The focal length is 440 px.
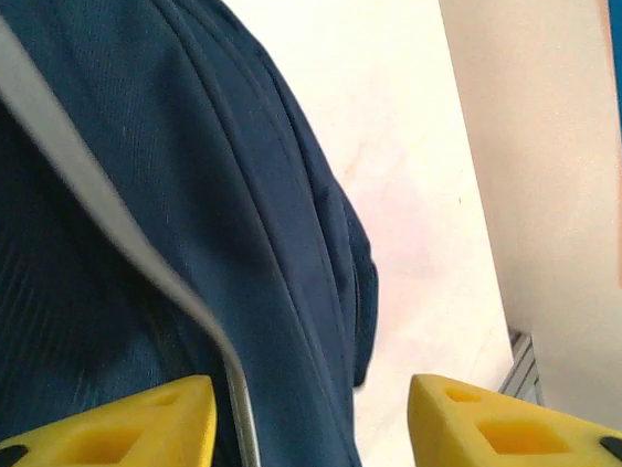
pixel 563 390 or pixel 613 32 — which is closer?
pixel 613 32

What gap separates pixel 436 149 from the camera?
0.43m

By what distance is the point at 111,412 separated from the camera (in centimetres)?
7.4

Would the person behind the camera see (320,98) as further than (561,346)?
No

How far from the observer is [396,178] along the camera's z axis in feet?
1.23

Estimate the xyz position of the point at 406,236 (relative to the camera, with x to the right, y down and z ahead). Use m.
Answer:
(0.084, 0.003, 0.384)

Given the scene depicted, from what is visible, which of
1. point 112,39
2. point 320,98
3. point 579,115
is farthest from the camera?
point 579,115

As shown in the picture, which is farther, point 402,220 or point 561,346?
point 561,346

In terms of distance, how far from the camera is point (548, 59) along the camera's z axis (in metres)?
0.45

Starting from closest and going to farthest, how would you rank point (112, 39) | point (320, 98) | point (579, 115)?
point (112, 39) → point (320, 98) → point (579, 115)

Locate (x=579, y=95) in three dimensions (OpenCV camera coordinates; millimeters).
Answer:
(273, -141, 442)

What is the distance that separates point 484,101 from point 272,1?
0.31 m

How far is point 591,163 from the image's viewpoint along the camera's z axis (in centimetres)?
46.1

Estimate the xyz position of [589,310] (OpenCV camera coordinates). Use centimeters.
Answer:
(33.9, 9.4, 52.8)

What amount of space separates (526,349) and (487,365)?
4.84 inches

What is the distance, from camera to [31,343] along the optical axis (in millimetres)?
82

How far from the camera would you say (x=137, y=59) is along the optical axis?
0.10m

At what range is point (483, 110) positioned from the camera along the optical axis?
1.653ft

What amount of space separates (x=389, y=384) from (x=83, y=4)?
34.2 centimetres

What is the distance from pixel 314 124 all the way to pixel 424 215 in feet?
0.52

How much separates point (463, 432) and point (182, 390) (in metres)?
0.05

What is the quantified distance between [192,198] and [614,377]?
0.63 meters

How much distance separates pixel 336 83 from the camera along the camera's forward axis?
323mm
